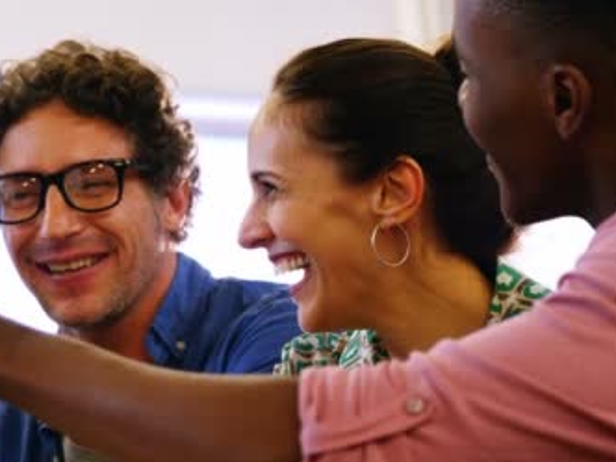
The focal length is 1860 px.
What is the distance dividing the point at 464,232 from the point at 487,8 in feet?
2.82

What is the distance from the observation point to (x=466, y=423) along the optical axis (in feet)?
3.15

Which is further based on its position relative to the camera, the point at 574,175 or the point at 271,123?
the point at 271,123

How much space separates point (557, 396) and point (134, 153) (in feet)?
5.85

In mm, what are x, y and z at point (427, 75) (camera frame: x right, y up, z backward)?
(124, 161, -1926)

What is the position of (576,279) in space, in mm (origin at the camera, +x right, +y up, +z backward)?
(144, -26, -998)

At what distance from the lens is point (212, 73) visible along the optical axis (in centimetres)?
535

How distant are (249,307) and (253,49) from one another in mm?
2943

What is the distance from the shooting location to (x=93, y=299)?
2583mm

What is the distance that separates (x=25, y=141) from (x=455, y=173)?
34.2 inches

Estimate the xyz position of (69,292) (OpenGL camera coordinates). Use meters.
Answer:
(-0.33, -0.08, -2.60)

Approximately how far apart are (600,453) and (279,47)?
4558 mm

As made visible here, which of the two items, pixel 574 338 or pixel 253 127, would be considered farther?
pixel 253 127

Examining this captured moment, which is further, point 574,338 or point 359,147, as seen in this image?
point 359,147

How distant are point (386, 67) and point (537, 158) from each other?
81 centimetres

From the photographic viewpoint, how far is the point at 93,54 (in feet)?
8.99

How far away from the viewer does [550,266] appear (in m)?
3.50

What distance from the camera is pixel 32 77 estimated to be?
2.69 metres

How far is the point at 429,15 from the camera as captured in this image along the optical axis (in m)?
3.89

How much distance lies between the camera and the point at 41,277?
2.59 meters

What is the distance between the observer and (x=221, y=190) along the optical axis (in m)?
5.44

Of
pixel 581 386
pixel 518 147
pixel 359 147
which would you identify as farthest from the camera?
pixel 359 147

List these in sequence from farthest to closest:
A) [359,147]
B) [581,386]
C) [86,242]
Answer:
1. [86,242]
2. [359,147]
3. [581,386]
